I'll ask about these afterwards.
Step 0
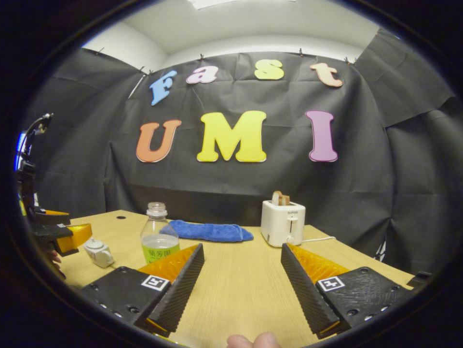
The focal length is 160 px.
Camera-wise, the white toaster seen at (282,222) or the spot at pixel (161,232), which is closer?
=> the spot at pixel (161,232)
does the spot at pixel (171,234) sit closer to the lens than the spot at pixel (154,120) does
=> yes
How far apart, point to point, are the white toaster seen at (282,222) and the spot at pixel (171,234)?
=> 362 mm
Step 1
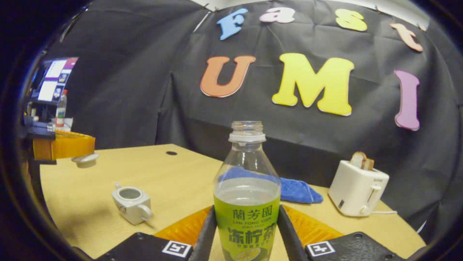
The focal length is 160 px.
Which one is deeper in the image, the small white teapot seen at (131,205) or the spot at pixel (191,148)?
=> the spot at pixel (191,148)
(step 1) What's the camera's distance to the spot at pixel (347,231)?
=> 226 mm
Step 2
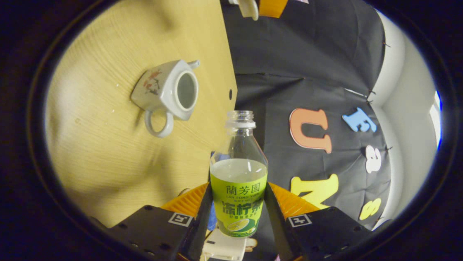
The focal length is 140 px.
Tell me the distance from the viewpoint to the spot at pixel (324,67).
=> 735 mm
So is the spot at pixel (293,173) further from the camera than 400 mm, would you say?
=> yes
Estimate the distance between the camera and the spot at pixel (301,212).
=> 75 mm
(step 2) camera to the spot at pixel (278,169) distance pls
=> 595 mm
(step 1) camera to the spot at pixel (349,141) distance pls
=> 489 mm
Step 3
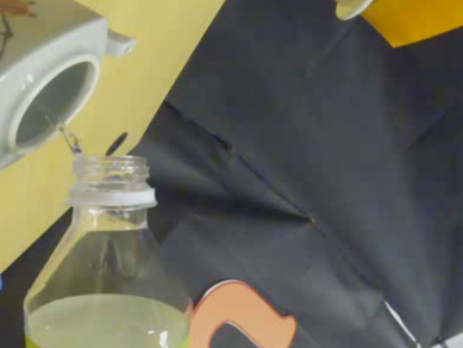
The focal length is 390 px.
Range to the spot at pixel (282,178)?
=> 1103 mm
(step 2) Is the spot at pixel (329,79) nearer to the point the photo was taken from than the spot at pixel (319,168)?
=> no
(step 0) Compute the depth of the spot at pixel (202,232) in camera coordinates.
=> 569 mm
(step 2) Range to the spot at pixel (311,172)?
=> 575 mm
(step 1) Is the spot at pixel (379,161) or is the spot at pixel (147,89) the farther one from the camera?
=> the spot at pixel (147,89)
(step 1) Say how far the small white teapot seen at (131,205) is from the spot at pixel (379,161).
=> 807 mm
